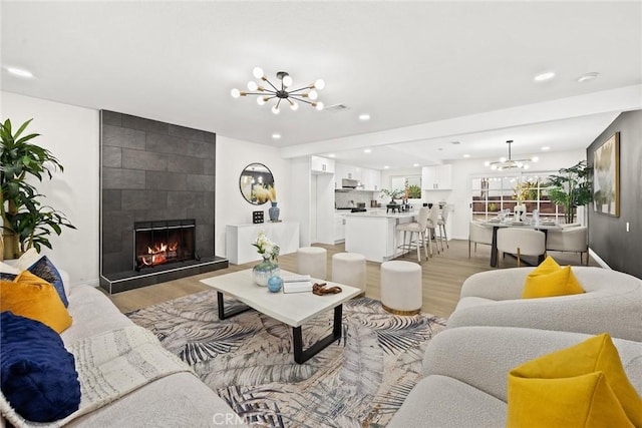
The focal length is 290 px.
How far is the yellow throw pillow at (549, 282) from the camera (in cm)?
161.6
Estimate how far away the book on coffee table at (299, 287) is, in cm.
246.1
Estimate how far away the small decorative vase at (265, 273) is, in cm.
257.2
